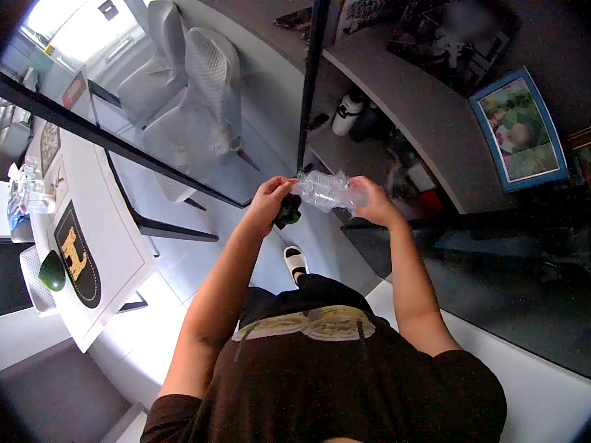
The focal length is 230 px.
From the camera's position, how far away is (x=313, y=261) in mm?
1339

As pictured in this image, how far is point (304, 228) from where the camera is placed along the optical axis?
1341mm

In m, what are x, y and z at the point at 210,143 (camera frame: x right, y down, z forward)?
(-0.386, -0.353, 0.937)

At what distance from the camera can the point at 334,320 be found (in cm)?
24.2

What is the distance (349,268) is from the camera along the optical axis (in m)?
1.362

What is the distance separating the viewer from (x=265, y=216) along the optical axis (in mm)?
379

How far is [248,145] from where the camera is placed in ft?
4.294

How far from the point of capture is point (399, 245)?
400 millimetres

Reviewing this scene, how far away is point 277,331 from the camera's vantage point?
0.757 feet

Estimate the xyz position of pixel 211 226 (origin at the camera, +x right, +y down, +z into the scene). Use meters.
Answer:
(-0.545, 0.033, 1.398)

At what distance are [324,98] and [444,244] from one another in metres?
0.618

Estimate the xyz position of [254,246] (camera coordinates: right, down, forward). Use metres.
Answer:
(-0.068, 0.042, 0.372)

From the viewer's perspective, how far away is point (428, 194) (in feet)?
2.365
